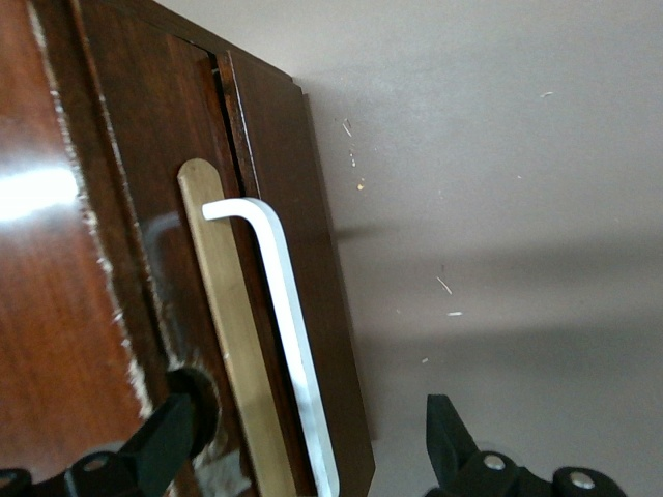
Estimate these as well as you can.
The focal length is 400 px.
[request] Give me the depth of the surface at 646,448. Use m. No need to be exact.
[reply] 0.29
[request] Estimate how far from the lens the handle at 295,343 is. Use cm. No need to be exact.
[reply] 18
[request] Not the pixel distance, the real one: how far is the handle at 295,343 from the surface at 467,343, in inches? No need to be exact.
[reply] 7
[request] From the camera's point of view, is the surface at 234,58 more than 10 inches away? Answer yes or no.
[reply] No
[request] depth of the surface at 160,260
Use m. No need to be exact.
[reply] 0.15
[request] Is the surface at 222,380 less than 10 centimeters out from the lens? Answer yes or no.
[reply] No
